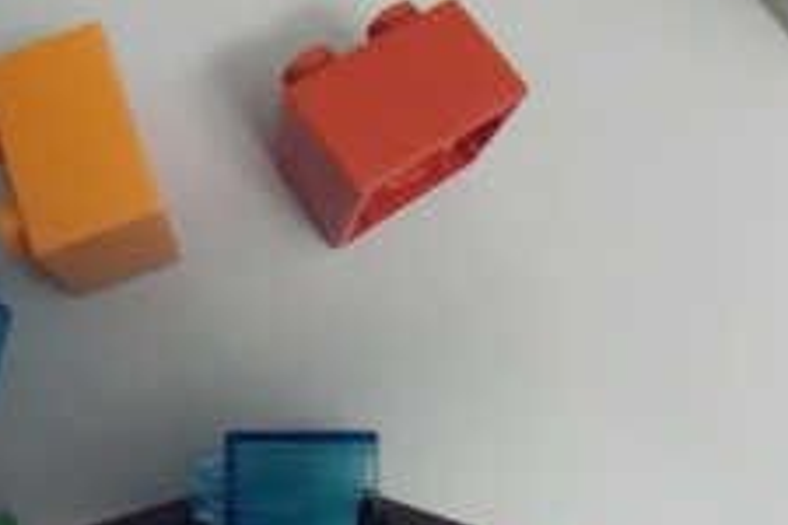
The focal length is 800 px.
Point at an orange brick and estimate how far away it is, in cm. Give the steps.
Pixel: (82, 222)
Endpoints: (12, 183), (138, 140)
Apparent span = sqrt((138 - 12)**2 + (183 - 140)**2) = 133 px
Real span ~ 1.8 cm
Distance from the camera = focal length * real span / apparent span = 800 * 1.8 / 133 = 10.8 cm
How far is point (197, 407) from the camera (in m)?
0.13
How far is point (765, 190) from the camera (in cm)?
14.5
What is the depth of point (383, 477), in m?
0.13
